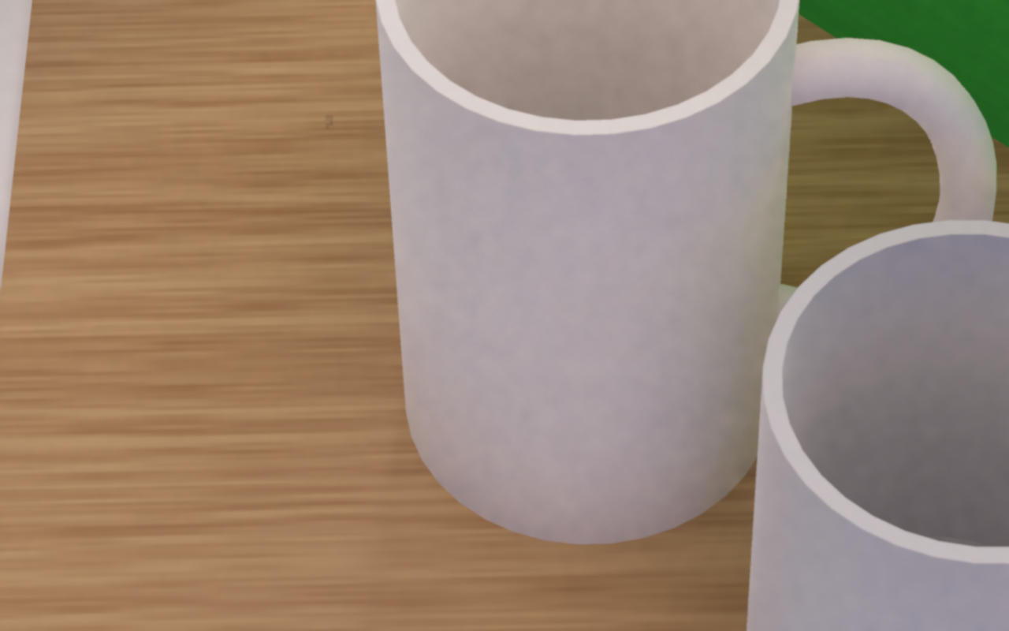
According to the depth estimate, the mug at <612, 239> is 22 inches from the camera.
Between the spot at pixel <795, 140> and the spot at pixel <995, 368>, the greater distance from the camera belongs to the spot at pixel <795, 140>.
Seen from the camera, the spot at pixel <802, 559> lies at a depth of 21 inches.
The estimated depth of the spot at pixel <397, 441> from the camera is 25 inches.
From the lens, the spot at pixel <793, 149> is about 27 inches away.
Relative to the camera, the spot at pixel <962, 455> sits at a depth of 23 inches.
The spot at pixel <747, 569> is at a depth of 24 inches.
